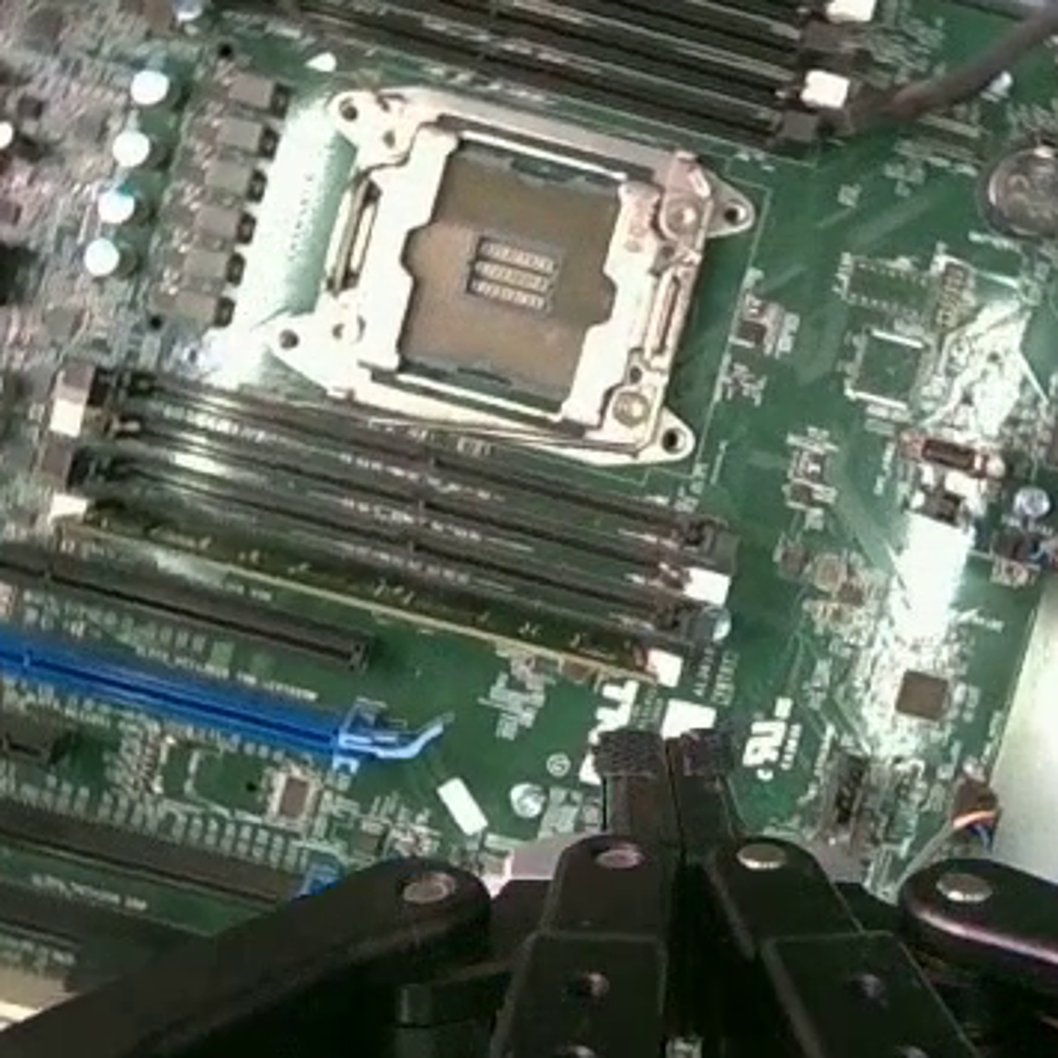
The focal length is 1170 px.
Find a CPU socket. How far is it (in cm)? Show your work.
Pixel: (512, 263)
Edge pixels: (333, 232), (685, 320)
Size in the image = sqrt((685 - 333)**2 + (320 - 232)**2) = 363 px
Actual size ~ 8.5 cm
Depth = focal length * actual size / size in the image = 1170 * 8.5 / 363 = 27.4 cm
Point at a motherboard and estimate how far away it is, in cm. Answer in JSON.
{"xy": [426, 367], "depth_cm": 27.7}
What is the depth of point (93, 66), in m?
0.278
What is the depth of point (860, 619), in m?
0.283
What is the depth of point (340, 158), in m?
0.278
